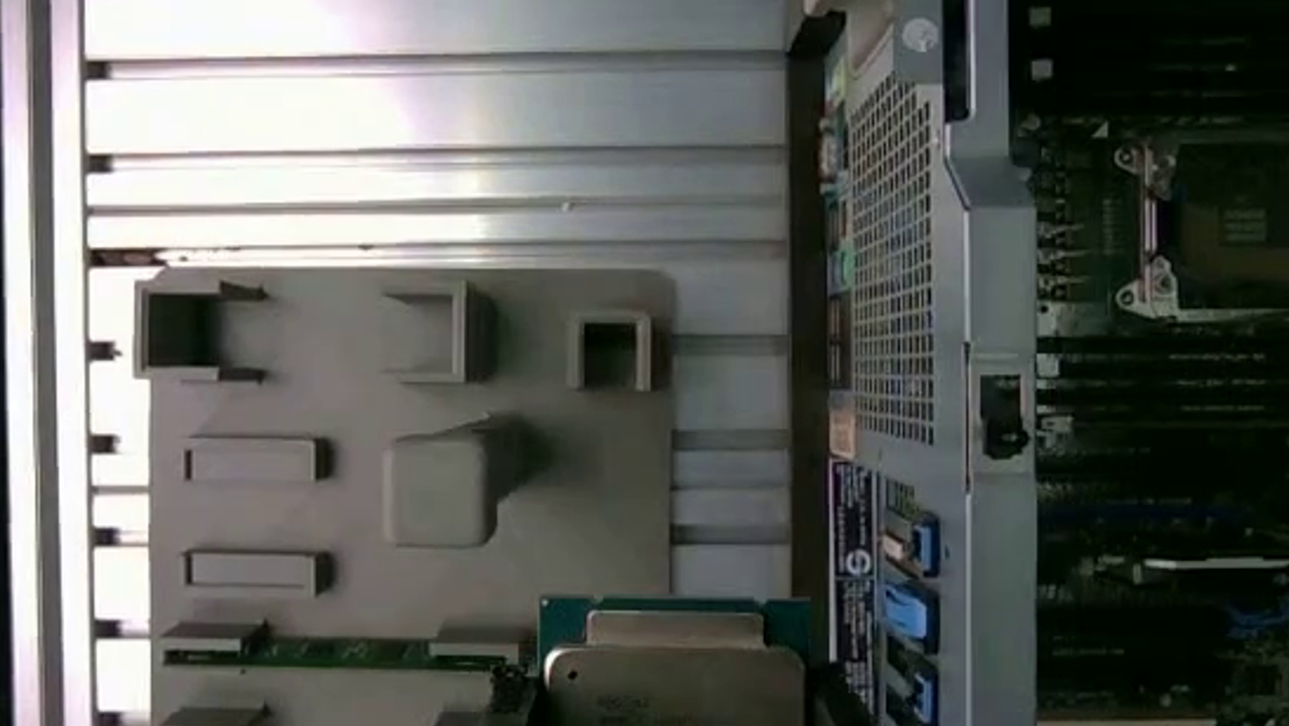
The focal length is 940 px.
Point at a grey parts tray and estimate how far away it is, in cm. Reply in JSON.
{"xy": [399, 453], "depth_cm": 24.8}
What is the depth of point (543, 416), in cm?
38.7
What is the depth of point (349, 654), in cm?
37.4
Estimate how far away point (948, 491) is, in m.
0.235
